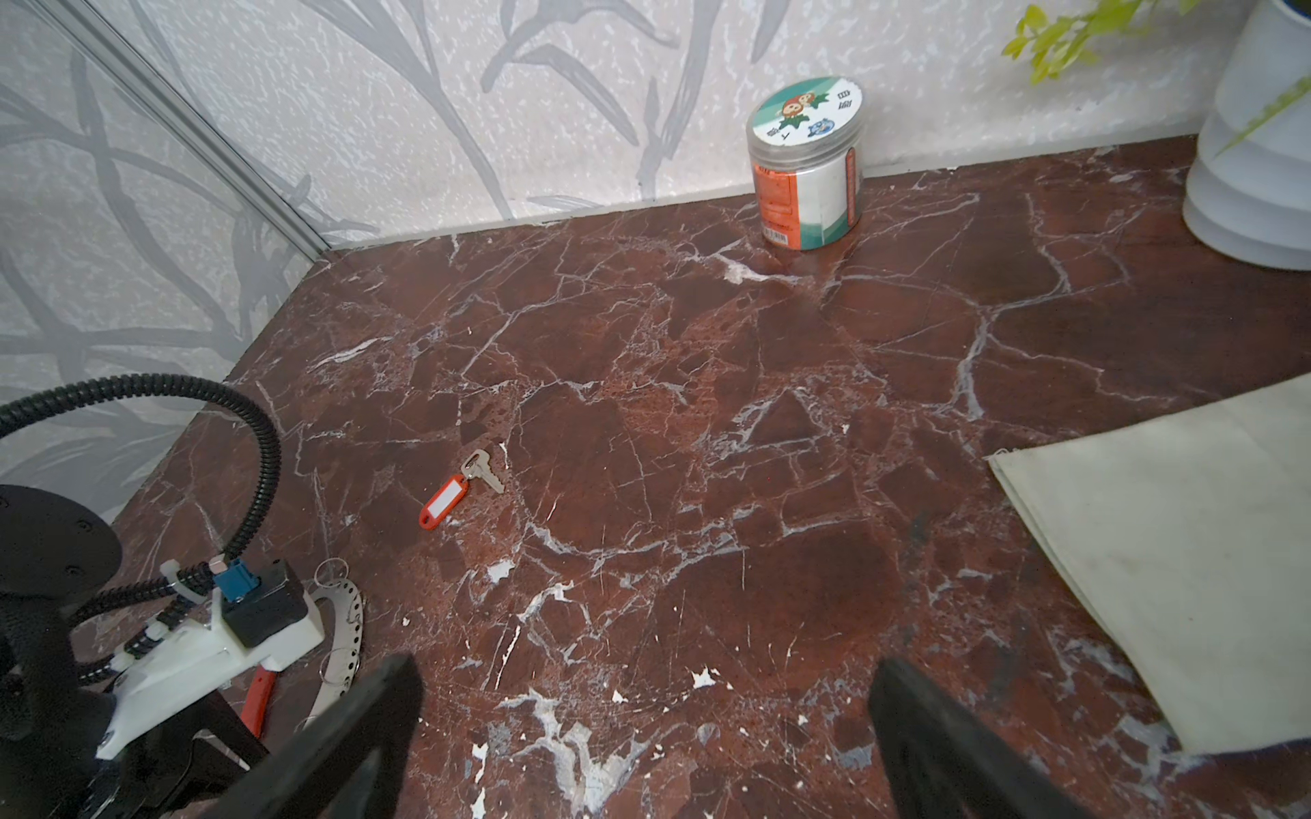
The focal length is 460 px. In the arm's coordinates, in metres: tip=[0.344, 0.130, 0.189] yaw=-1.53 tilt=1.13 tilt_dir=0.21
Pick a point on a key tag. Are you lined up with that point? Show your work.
Key tag: at (444, 501)
Going straight down, the gripper lands at: (754, 732)
Gap right in the image: about -0.223 m
Gap up in the image: about 0.153 m
Image right, in the arm's axes = (cos(yaw), sin(yaw)) = (cos(-1.53), sin(-1.53)) = (0.041, -0.999)
Image up, in the arm's axes = (-sin(yaw), cos(yaw)) = (0.999, 0.041)
Move = gap right * image right + gap up * image up = -0.223 * (0.041, -0.999) + 0.153 * (0.999, 0.041) = (0.144, 0.229) m
Target = tip + move = (0.344, 0.130) + (0.144, 0.229) = (0.488, 0.359) m
Distance to move = sqrt(0.144^2 + 0.229^2) = 0.271 m
Lined up (within 0.02 m)? 0.271 >= 0.02, so no
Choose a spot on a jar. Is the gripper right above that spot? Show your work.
Jar: at (803, 129)
Going straight down, the gripper lands at: (754, 732)
Gap right in the image: about 0.100 m
Gap up in the image: about 0.325 m
Image right, in the arm's axes = (cos(yaw), sin(yaw)) = (cos(-1.53), sin(-1.53)) = (0.041, -0.999)
Image up, in the arm's axes = (-sin(yaw), cos(yaw)) = (0.999, 0.041)
Move = gap right * image right + gap up * image up = 0.100 * (0.041, -0.999) + 0.325 * (0.999, 0.041) = (0.329, -0.087) m
Target = tip + move = (0.344, 0.130) + (0.329, -0.087) = (0.673, 0.043) m
Distance to move = sqrt(0.329^2 + (-0.087)^2) = 0.340 m
Lined up (within 0.02 m)? 0.340 >= 0.02, so no
